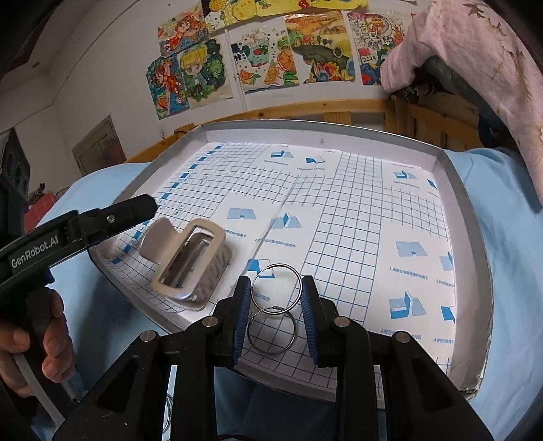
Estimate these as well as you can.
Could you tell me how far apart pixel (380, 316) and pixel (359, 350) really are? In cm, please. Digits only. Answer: 6
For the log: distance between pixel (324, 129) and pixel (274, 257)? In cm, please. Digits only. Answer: 18
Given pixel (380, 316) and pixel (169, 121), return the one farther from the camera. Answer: pixel (169, 121)
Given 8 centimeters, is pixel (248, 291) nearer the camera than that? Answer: No.
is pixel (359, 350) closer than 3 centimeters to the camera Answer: No.
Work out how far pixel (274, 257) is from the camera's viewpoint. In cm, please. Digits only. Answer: 15
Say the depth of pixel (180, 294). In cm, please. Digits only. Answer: 11
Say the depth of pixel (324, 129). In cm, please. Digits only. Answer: 23
